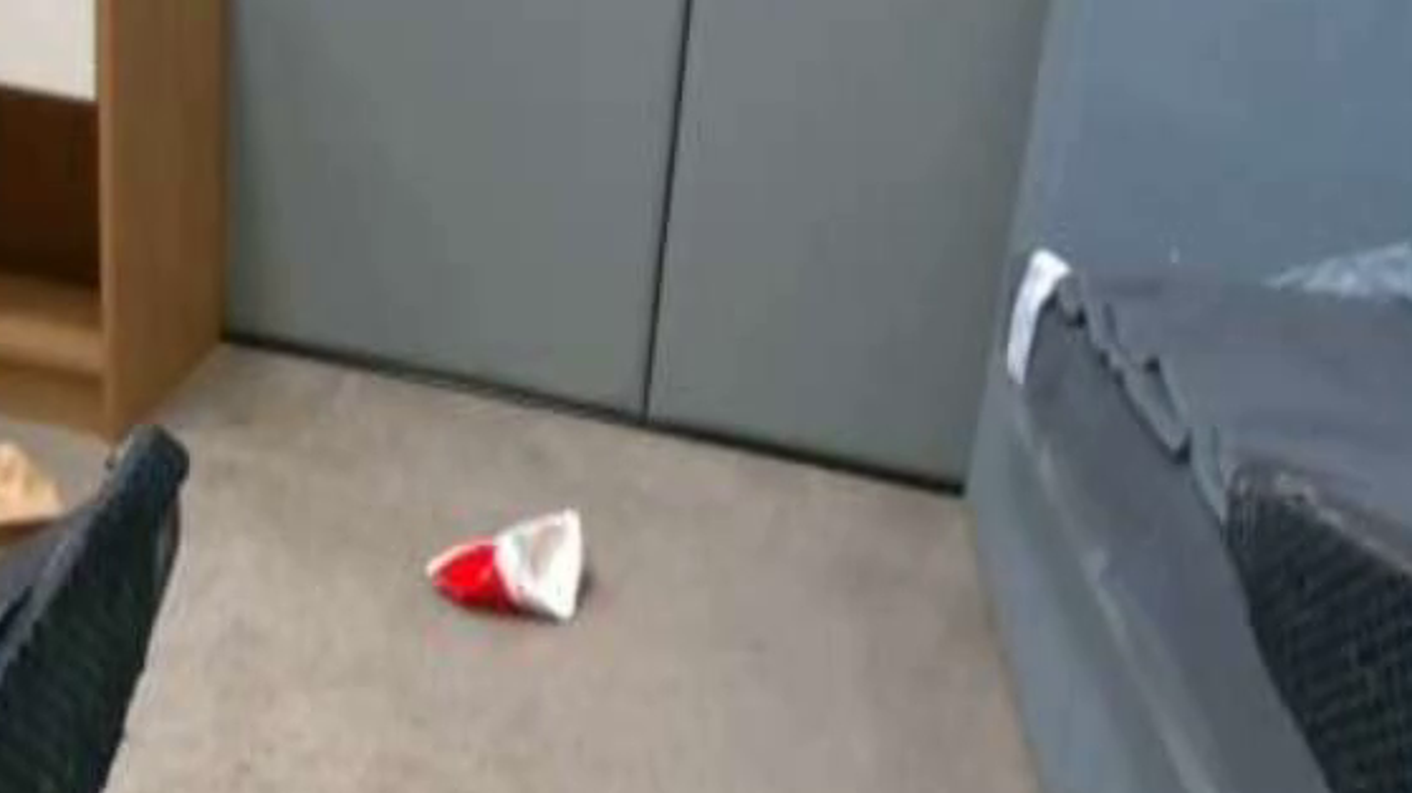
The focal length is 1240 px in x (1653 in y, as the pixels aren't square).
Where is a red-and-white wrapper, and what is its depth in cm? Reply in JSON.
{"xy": [516, 572], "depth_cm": 108.2}
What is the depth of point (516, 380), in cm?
151.7
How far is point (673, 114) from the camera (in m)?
1.404
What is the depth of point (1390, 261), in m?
1.129
